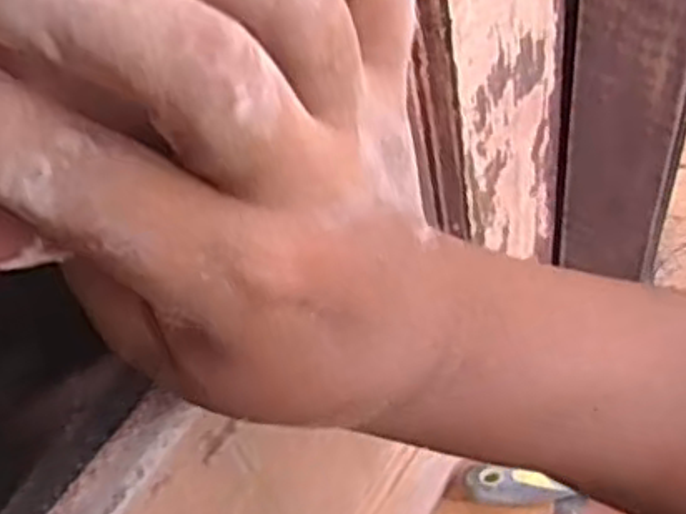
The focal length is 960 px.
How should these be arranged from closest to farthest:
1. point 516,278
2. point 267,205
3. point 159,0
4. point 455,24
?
point 159,0 < point 267,205 < point 516,278 < point 455,24

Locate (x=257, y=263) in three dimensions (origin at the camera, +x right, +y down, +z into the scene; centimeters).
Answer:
(-1.7, 0.1, 19.6)

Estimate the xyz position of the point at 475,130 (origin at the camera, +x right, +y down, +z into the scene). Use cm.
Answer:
(6.0, -5.8, 42.9)

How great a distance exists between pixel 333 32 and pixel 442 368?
0.104 meters

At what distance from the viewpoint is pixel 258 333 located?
205 millimetres

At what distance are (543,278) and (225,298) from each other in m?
0.125

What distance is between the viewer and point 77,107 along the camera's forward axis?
0.191 metres

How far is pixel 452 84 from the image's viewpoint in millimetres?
389

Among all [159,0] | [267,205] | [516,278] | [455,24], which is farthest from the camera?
[455,24]

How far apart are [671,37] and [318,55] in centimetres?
33.0

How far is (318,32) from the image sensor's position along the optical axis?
19.0 centimetres

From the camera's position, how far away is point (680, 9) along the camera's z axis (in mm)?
448

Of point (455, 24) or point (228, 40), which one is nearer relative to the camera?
point (228, 40)

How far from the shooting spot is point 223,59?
0.553ft

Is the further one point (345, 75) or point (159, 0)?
point (345, 75)

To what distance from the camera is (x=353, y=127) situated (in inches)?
8.26

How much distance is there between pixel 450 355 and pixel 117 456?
0.124 meters

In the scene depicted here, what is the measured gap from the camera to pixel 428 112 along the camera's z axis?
0.400m

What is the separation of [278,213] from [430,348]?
7.6 centimetres

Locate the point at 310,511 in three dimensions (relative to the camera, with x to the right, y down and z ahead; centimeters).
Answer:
(-1.5, 13.0, 50.3)

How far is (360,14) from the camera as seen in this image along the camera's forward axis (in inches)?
8.49

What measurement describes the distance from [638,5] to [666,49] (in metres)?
0.037

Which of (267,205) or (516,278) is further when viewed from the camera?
(516,278)
